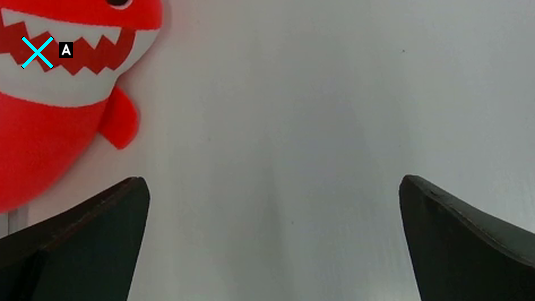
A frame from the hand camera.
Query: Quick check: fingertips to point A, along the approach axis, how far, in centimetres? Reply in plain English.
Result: Roughly 10.4 cm.
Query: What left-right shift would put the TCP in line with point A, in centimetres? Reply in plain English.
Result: For point A: 12.8 cm left.
